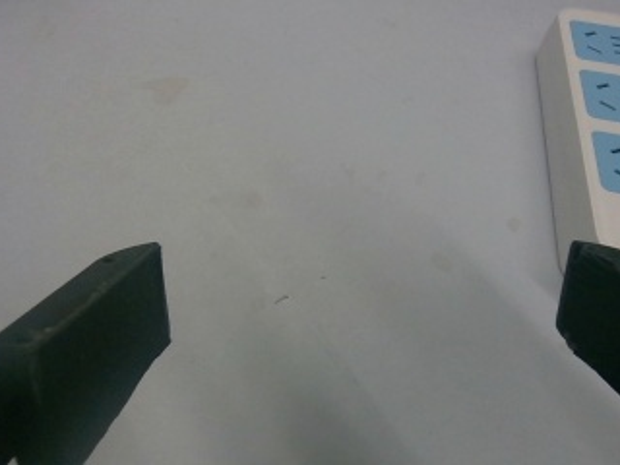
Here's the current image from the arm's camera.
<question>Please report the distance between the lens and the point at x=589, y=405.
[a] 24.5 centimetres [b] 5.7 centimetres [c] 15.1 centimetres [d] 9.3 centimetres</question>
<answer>c</answer>
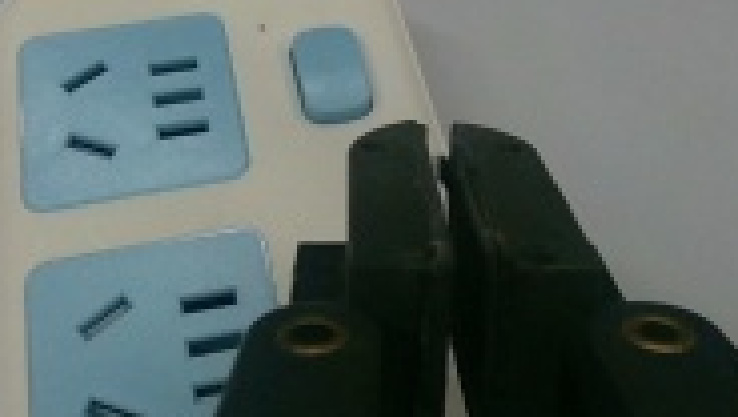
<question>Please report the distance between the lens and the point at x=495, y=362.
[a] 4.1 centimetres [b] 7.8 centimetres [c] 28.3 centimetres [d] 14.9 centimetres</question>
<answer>b</answer>
